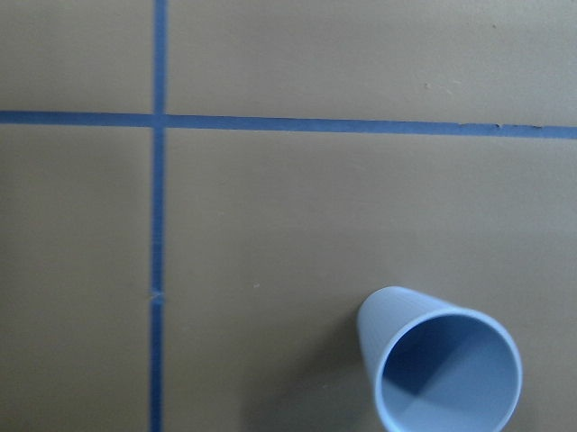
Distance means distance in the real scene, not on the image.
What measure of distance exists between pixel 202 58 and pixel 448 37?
18.8 centimetres

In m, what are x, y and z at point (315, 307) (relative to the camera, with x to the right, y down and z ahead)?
(0.021, 0.070, 0.329)

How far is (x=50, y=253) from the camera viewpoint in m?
0.313

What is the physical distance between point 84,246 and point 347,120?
0.220 m

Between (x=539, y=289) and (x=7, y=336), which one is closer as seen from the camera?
(x=7, y=336)

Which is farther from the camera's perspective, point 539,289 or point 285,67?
point 539,289

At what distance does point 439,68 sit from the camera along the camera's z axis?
323 millimetres

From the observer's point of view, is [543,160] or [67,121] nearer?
[67,121]

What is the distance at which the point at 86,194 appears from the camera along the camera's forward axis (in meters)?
0.312

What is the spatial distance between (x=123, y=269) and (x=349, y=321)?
17.9 centimetres

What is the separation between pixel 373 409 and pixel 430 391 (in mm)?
72

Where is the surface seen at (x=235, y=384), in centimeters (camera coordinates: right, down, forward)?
(-4.2, 13.1, 32.9)

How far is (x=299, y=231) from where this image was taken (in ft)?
1.064

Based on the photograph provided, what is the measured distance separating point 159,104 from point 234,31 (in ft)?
0.256

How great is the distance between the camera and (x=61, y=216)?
0.312 metres

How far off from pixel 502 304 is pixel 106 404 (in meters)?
0.323

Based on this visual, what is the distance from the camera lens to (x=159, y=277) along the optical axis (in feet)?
1.049

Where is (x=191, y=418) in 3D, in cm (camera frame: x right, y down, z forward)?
(-7.6, 15.8, 32.9)

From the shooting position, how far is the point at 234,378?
0.329 meters

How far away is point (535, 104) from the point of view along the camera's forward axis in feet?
1.083

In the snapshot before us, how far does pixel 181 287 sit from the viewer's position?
321mm
